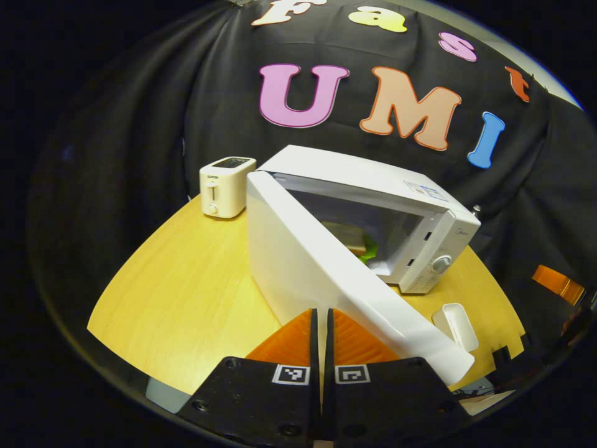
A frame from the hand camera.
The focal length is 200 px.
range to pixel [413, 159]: 582 millimetres
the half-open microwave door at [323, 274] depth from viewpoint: 142 millimetres
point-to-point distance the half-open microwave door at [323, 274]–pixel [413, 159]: 656 millimetres
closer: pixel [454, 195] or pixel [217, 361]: Pixel [217, 361]
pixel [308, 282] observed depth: 166 millimetres
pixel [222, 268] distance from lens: 413 millimetres
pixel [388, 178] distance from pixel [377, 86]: 427 millimetres
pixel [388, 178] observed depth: 337 millimetres
